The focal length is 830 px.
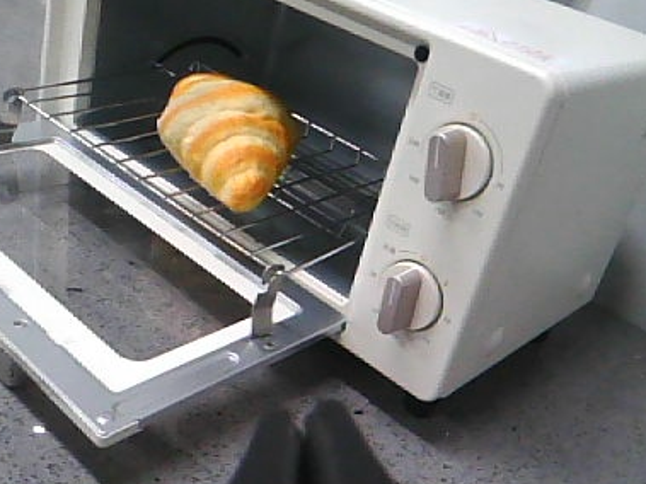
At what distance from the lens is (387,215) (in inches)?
16.62

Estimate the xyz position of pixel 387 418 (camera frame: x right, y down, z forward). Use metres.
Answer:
(0.035, 0.096, 0.457)

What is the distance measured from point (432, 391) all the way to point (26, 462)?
19.6 cm

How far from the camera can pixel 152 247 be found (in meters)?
0.56

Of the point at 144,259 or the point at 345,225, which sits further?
the point at 345,225

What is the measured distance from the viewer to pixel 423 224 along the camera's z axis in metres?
0.41

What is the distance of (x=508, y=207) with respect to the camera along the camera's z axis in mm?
380

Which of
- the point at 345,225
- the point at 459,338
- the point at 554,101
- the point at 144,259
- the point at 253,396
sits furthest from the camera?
the point at 345,225

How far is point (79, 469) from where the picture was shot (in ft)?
1.21

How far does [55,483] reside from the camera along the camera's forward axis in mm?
358

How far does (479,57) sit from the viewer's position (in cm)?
37.4

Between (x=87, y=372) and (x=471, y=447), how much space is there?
0.21m

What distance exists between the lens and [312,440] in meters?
0.10

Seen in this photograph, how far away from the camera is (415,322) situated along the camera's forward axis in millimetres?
420

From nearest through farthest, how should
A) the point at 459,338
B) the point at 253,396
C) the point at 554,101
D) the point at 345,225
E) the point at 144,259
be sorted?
the point at 554,101 < the point at 459,338 < the point at 253,396 < the point at 144,259 < the point at 345,225

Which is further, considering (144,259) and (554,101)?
(144,259)

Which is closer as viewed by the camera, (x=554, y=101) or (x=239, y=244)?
(x=554, y=101)

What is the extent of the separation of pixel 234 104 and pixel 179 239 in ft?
0.29

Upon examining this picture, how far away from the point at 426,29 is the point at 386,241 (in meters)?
0.11

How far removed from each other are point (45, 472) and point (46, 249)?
0.637 feet

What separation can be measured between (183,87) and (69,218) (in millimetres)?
131

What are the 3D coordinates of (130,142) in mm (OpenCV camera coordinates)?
(-139, -72, 601)

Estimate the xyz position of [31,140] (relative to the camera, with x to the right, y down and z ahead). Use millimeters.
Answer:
(-198, -69, 565)
